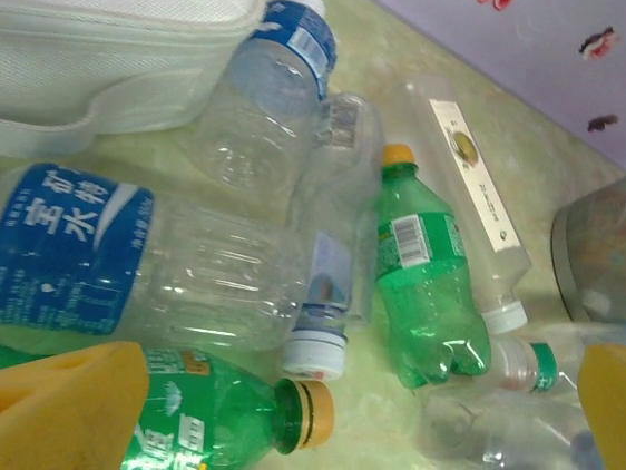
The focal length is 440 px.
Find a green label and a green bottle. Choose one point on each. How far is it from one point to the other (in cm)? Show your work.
Green label: pixel (417, 238), depth ≈ 26.7 cm
Green bottle: pixel (437, 333), depth ≈ 25.1 cm
Gap in the image plane ≈ 5.4 cm
Depth gap = 26.7 − 25.1 = 1.6 cm
Total distance = √(gap in the image plane² + depth gap²) = √(5.4² + 1.6²) = 5.6 cm
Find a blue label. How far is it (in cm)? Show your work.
Location: (75, 227)
Opposite edges: (49, 327), (87, 174)
Apparent size = √((87 − 49)² + (327 − 174)²) = 158 px
Actual size ≈ 5.9 cm
Depth = focal length × actual size ÷ apparent size = 440 × 5.9 ÷ 158 = 16.4 cm
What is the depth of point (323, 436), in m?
0.202
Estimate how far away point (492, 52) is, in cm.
54.3
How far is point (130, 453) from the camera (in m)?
0.141
